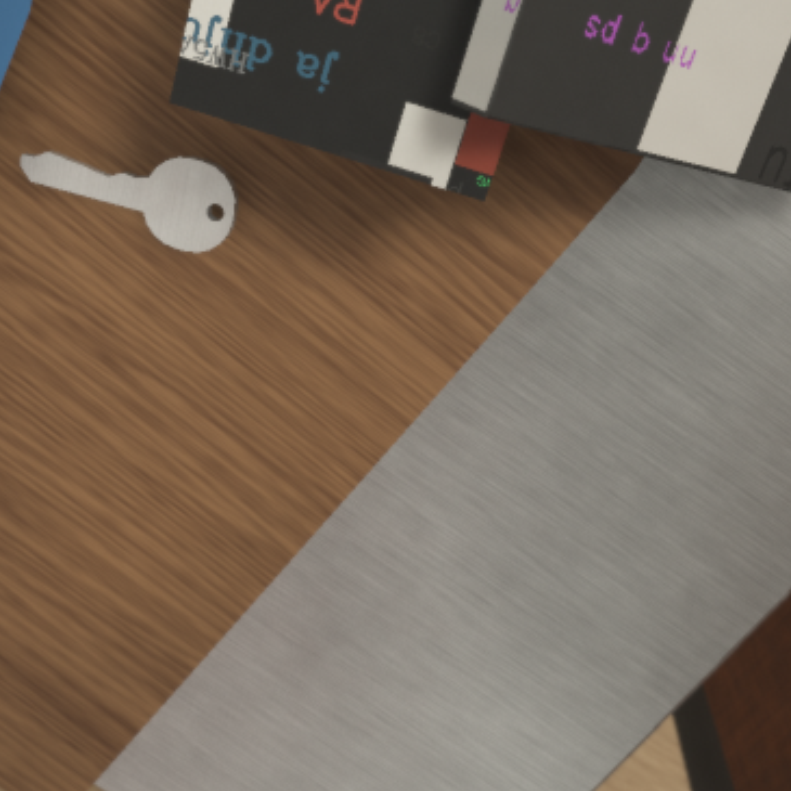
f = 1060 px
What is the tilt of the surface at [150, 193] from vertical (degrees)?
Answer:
85°
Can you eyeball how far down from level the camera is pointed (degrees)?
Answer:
70°
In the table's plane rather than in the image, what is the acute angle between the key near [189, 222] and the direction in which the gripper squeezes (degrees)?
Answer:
13°
